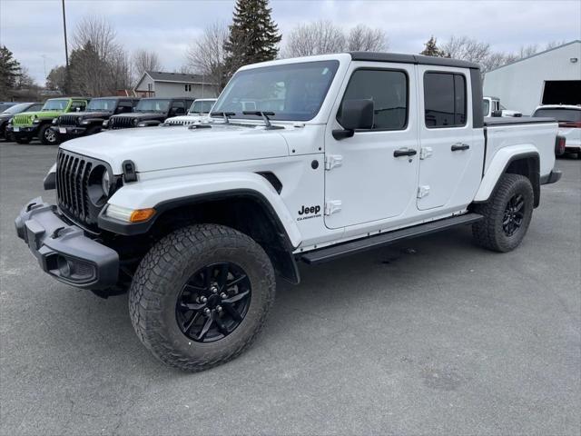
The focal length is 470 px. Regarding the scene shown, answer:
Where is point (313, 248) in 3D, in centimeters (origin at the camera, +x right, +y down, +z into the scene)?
(17, 23, 354)

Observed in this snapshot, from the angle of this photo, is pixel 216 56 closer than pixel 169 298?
No

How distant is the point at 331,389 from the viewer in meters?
2.78

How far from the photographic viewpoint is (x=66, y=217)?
3.32 meters

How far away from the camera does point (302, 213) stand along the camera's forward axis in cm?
330

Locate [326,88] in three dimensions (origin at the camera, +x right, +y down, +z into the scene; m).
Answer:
(0.26, -0.95, 3.46)

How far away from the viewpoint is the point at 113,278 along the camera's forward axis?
255 cm

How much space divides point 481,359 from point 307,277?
1866mm

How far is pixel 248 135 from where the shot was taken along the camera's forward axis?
305 cm

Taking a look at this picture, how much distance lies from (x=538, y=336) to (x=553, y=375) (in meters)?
0.55

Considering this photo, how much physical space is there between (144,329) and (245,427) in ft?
2.57

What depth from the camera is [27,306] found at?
12.5 ft

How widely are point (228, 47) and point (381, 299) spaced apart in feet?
108

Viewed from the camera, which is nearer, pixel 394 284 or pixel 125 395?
pixel 125 395

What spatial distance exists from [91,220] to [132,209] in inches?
21.1

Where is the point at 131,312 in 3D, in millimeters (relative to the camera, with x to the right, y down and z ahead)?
(-930, 548, 2756)

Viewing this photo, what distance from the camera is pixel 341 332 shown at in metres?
3.47

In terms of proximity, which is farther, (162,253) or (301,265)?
(301,265)

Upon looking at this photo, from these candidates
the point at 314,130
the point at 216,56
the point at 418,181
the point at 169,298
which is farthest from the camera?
the point at 216,56

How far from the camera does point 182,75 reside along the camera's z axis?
58.6 meters

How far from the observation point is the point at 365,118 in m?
3.18

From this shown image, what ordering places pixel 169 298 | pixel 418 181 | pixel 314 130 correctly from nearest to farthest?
pixel 169 298, pixel 314 130, pixel 418 181

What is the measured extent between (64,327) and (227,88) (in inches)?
98.9
